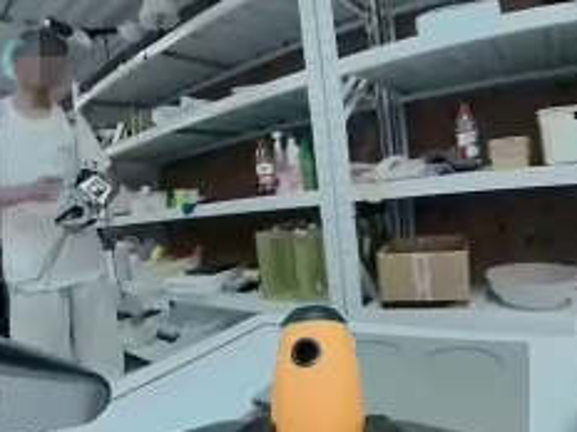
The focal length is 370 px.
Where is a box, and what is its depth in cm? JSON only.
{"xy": [419, 271], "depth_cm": 114.0}
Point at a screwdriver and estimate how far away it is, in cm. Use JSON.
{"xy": [319, 408], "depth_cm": 10.3}
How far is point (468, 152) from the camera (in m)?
1.111
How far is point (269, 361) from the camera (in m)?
0.538
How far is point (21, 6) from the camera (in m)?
2.311
